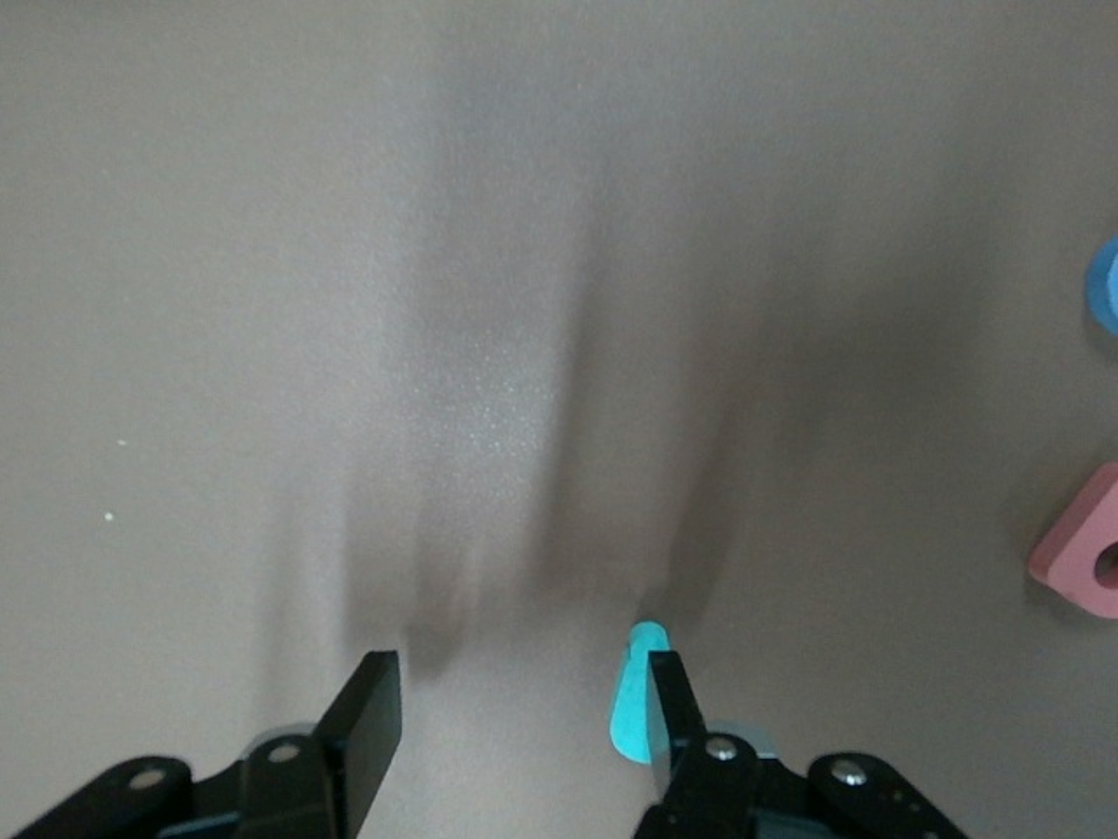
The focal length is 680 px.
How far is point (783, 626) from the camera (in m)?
0.164
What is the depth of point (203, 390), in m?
0.165
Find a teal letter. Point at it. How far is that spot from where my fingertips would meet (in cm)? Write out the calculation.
Where the fingertips would meet: pixel (522, 683), depth ≈ 16.4 cm
Teal letter: pixel (629, 700), depth ≈ 16.2 cm
Forward = object depth − fingertip depth = 16.2 − 16.4 = -0.2 cm
Right of the fingertips ≈ 2.6 cm
Down from the fingertips ≈ 0.3 cm
Distance = √(forward² + right² + down²) = √((-0.2)² + 2.6² + 0.3²) = 2.6 cm
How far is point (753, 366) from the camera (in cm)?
15.6
